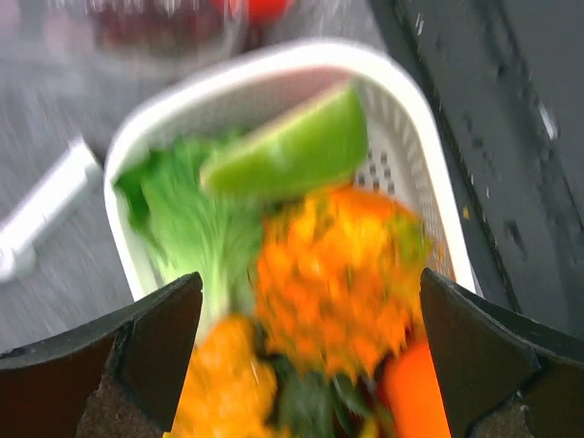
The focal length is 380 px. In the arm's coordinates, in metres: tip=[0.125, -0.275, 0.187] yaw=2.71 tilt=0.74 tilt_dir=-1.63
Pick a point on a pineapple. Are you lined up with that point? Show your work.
Pineapple: at (342, 261)
Spot straight below the gripper: (331, 261)
Error right in the picture: about 0.005 m
Error up in the picture: about 0.000 m
Picture right, in the arm's axes = (cos(yaw), sin(yaw)) = (cos(2.71), sin(2.71)) = (-0.908, 0.418)
Picture up, in the arm's axes = (-sin(yaw), cos(yaw)) = (-0.418, -0.908)
Move = error right * picture right + error up * picture up = 0.005 * (-0.908, 0.418) + 0.000 * (-0.418, -0.908) = (-0.005, 0.002) m
Goal = tip + move = (0.125, -0.275) + (-0.005, 0.002) = (0.120, -0.273) m
Distance to move = sqrt((-0.005)^2 + 0.002^2) = 0.005 m
Lined up (within 0.02 m)? 0.005 < 0.02, so yes
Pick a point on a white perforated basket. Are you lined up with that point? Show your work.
White perforated basket: at (254, 87)
Spot straight below the gripper: (331, 261)
Error right in the picture: about -0.070 m
Error up in the picture: about 0.091 m
Picture right, in the arm's axes = (cos(yaw), sin(yaw)) = (cos(2.71), sin(2.71)) = (-0.908, 0.418)
Picture up, in the arm's axes = (-sin(yaw), cos(yaw)) = (-0.418, -0.908)
Move = error right * picture right + error up * picture up = -0.070 * (-0.908, 0.418) + 0.091 * (-0.418, -0.908) = (0.026, -0.112) m
Goal = tip + move = (0.125, -0.275) + (0.026, -0.112) = (0.151, -0.387) m
Distance to move = sqrt(0.026^2 + (-0.112)^2) = 0.115 m
Lined up (within 0.02 m)? 0.115 >= 0.02, so no
